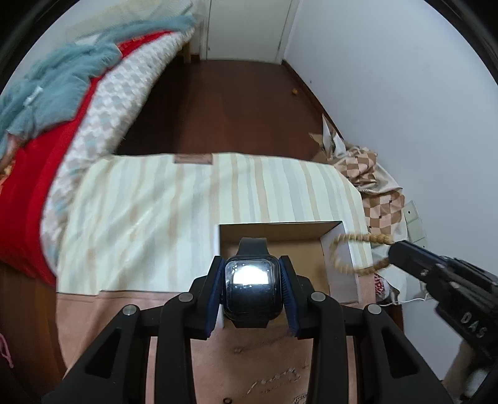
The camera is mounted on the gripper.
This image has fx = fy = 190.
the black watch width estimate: 1.2 inches
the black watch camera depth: 3.8 inches
